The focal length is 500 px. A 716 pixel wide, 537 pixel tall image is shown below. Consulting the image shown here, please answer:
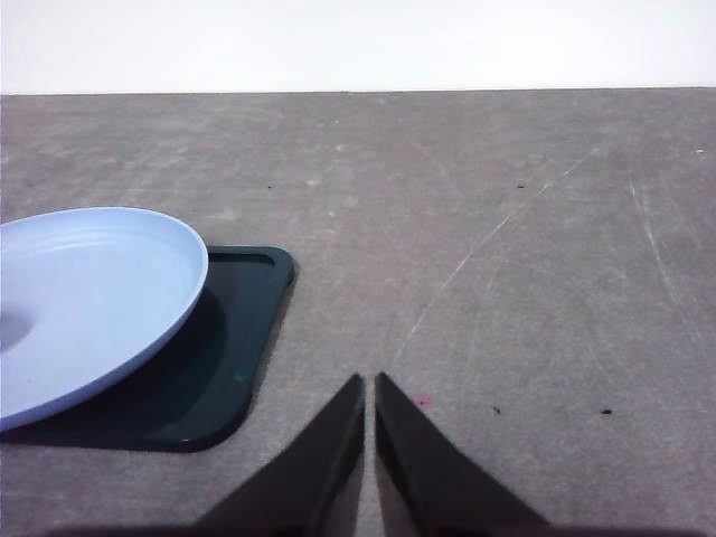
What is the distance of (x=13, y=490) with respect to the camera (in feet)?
0.727

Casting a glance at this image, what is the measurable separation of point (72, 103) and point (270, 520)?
75.6cm

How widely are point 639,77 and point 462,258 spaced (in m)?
0.481

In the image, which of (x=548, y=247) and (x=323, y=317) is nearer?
(x=323, y=317)

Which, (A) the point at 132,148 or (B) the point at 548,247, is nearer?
(B) the point at 548,247

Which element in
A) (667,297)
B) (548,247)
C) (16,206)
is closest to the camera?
(667,297)

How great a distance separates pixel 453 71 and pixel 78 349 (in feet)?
1.848

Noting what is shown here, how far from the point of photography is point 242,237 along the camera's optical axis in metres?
0.389

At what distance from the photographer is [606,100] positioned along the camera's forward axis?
63.4cm

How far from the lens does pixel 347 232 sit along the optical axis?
0.393m

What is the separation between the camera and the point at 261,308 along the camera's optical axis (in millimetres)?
310

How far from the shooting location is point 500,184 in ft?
1.487

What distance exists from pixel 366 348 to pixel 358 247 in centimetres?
10.6

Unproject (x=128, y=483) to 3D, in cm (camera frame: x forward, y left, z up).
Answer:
(22.4, 10.5, -9.5)

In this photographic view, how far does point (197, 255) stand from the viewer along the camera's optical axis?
1.037ft

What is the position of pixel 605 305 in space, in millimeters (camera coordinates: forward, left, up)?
(314, -147, -24)

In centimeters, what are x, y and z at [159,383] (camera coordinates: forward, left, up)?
(26.5, 10.8, -6.0)

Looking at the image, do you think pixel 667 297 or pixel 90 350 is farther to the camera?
pixel 667 297

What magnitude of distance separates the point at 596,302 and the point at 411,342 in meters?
0.123

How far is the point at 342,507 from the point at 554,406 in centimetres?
19.9

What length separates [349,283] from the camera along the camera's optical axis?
1.110 feet

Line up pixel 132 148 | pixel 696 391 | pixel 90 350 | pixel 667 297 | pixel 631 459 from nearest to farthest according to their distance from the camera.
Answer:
pixel 631 459, pixel 696 391, pixel 90 350, pixel 667 297, pixel 132 148

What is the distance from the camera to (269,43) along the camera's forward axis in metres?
0.660
